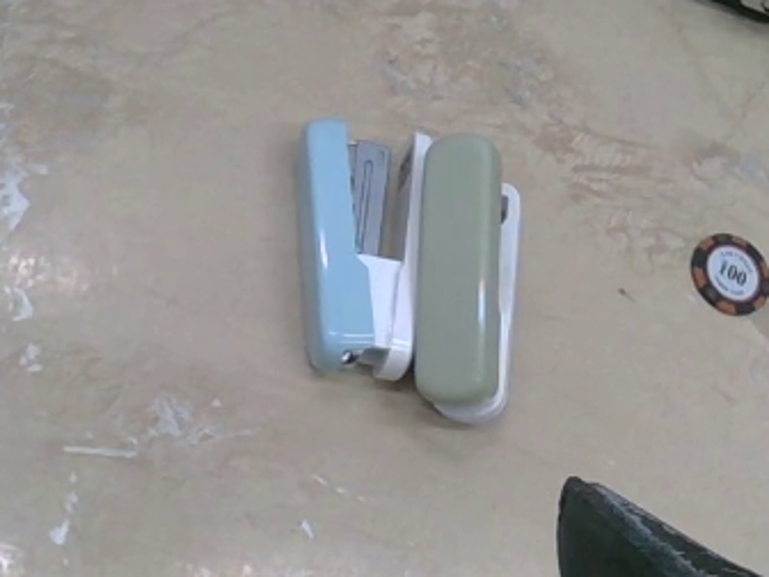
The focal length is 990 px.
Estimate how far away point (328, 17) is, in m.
0.447
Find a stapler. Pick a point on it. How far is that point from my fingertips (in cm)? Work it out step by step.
Where the fingertips would meet: at (268, 500), depth ≈ 14.8 cm
Stapler: at (410, 232), depth ≈ 38.4 cm
Forward = object depth − fingertip depth = 38.4 − 14.8 = 23.6 cm
Right of the fingertips ≈ 4.3 cm
Down from the fingertips ≈ -6.6 cm
Straight-line distance = √(forward² + right² + down²) = √(23.6² + 4.3² + (-6.6)²) = 24.9 cm
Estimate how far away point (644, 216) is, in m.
0.451
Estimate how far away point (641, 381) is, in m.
0.423
